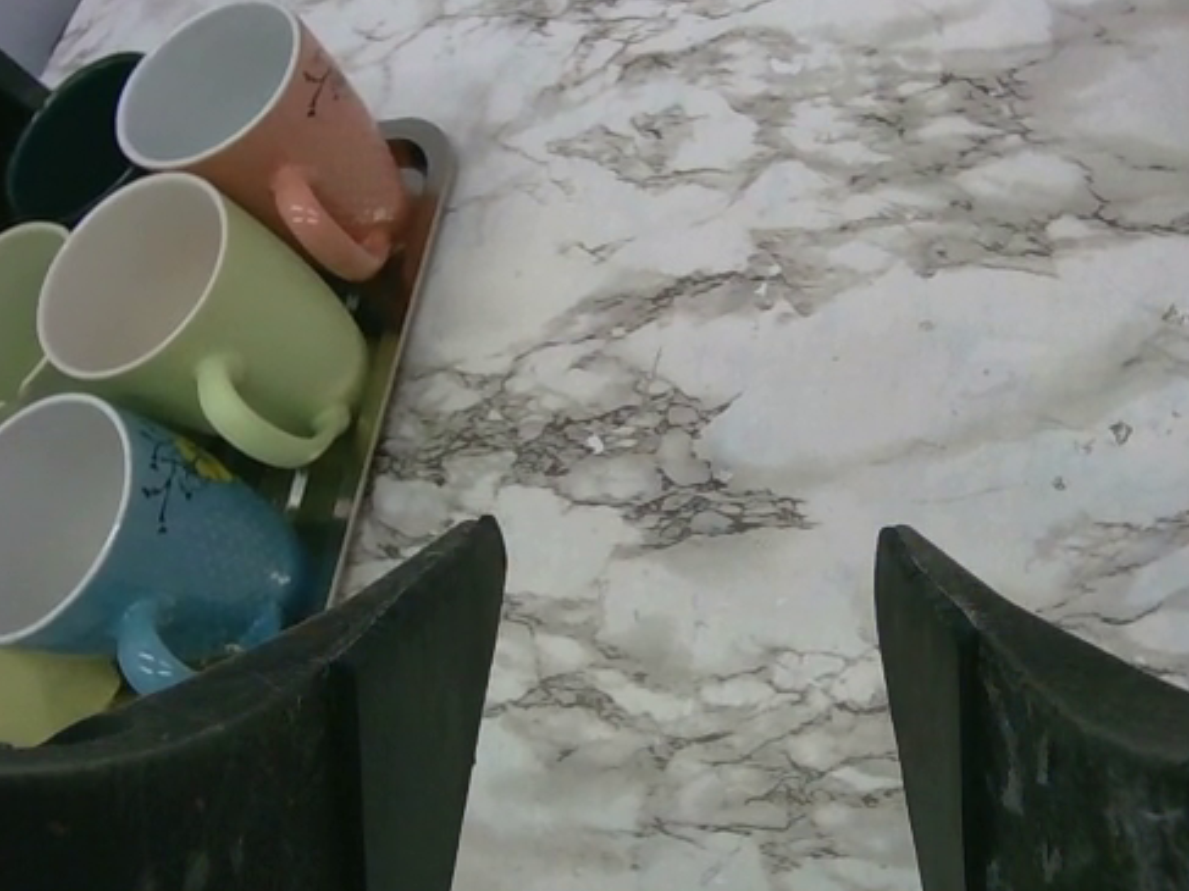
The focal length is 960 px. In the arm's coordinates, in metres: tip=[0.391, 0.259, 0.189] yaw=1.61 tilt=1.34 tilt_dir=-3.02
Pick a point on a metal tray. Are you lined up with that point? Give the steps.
Metal tray: at (318, 494)
Spot straight below the gripper: (886, 721)
Error right in the picture: about -0.223 m
Error up in the picture: about 0.101 m
Picture right, in the arm's axes = (cos(yaw), sin(yaw)) = (cos(1.61), sin(1.61)) = (-0.039, 0.999)
Picture up, in the arm's axes = (-sin(yaw), cos(yaw)) = (-0.999, -0.039)
Move = error right * picture right + error up * picture up = -0.223 * (-0.039, 0.999) + 0.101 * (-0.999, -0.039) = (-0.092, -0.227) m
Goal = tip + move = (0.391, 0.259) + (-0.092, -0.227) = (0.299, 0.032) m
Length of the move = sqrt((-0.092)^2 + (-0.227)^2) = 0.245 m
Lined up (within 0.02 m)? 0.245 >= 0.02, so no
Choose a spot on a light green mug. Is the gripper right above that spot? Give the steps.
Light green mug: at (264, 364)
Spot straight below the gripper: (886, 721)
Error right in the picture: about -0.201 m
Error up in the picture: about 0.125 m
Picture right, in the arm's axes = (cos(yaw), sin(yaw)) = (cos(1.61), sin(1.61)) = (-0.039, 0.999)
Picture up, in the arm's axes = (-sin(yaw), cos(yaw)) = (-0.999, -0.039)
Move = error right * picture right + error up * picture up = -0.201 * (-0.039, 0.999) + 0.125 * (-0.999, -0.039) = (-0.117, -0.206) m
Goal = tip + move = (0.391, 0.259) + (-0.117, -0.206) = (0.274, 0.053) m
Length of the move = sqrt((-0.117)^2 + (-0.206)^2) = 0.237 m
Lined up (within 0.02 m)? 0.237 >= 0.02, so no
